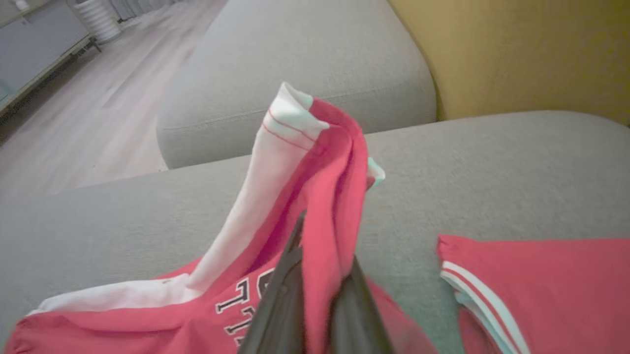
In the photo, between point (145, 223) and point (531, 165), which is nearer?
point (531, 165)

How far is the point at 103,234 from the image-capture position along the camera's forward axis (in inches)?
10.22

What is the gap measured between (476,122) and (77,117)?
2085 millimetres

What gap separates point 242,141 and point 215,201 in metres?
0.24

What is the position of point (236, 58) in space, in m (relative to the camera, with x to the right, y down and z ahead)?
(-0.168, -0.295, 0.511)

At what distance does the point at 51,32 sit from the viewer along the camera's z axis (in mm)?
1833

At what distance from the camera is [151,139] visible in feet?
3.63

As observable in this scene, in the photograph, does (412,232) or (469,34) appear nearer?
(412,232)

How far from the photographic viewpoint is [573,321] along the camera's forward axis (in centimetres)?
11.6

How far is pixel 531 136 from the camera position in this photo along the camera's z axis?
0.24m

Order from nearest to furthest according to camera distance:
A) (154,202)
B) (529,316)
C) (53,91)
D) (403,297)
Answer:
1. (529,316)
2. (403,297)
3. (154,202)
4. (53,91)

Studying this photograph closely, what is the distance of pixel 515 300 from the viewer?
12.4 centimetres

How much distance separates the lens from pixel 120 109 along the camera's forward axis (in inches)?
53.95

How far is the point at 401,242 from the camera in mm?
190

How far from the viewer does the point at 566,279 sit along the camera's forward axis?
0.13 metres

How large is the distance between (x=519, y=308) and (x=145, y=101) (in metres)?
1.75

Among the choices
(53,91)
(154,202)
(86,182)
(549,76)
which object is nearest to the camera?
(154,202)

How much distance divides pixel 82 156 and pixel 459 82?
158.5cm

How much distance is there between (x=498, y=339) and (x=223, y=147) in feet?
1.56

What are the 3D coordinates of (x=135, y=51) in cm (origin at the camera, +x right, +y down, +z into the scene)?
(-154.2, -124.3, 201.1)

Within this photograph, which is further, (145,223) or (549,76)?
(549,76)

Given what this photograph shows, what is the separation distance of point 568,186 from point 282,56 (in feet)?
1.57

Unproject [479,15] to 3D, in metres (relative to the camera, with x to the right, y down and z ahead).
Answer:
(0.222, -0.247, 0.317)
